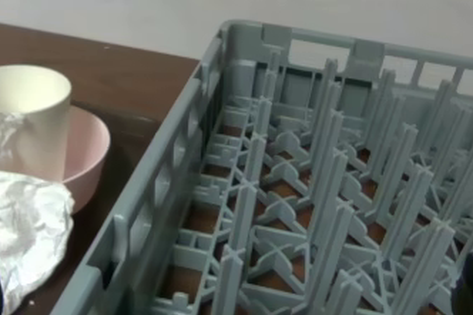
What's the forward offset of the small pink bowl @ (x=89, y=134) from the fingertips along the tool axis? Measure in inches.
10.6 in
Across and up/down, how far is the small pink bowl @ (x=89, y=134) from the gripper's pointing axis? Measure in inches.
left by 4.3 in / down by 3.6 in
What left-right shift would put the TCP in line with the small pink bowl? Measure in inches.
left by 4.3 in
